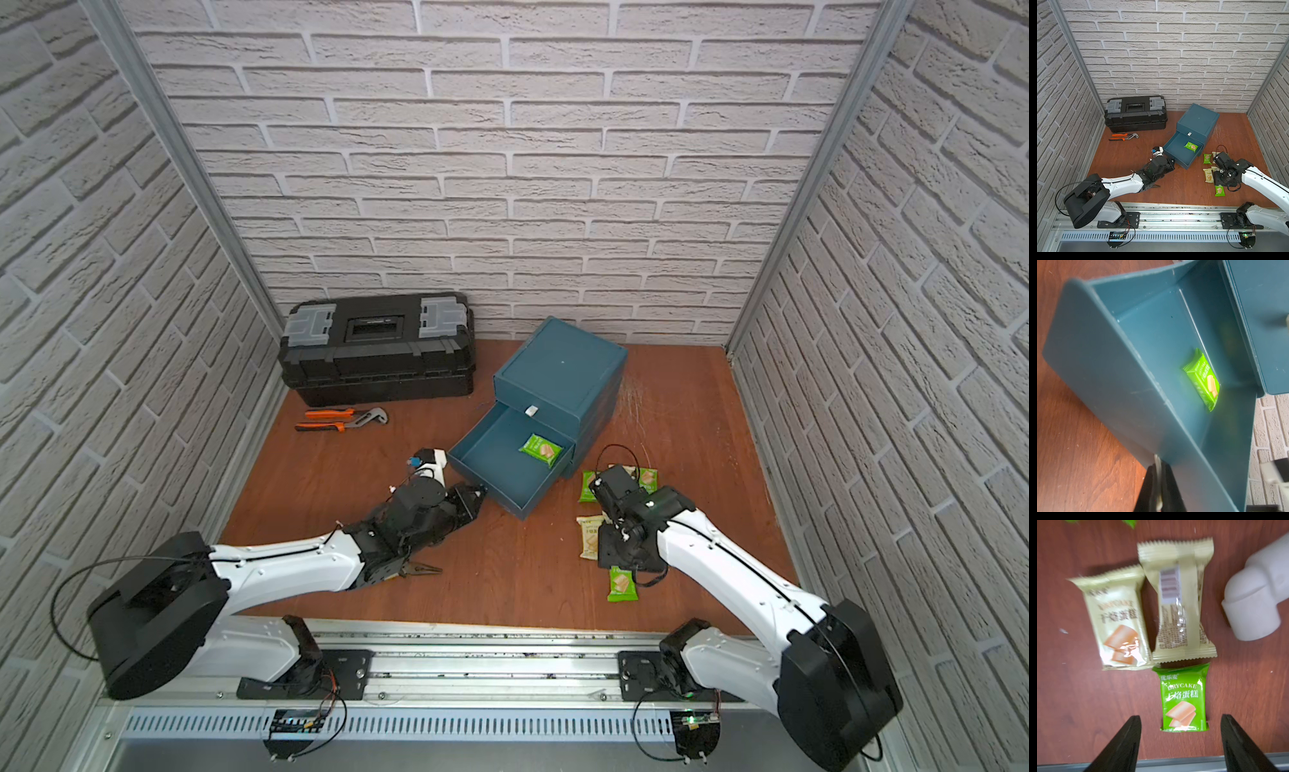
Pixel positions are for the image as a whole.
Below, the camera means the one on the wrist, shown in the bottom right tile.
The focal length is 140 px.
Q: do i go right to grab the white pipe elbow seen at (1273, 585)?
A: Yes.
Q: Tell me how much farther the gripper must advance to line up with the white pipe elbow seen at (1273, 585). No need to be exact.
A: Approximately 3 centimeters.
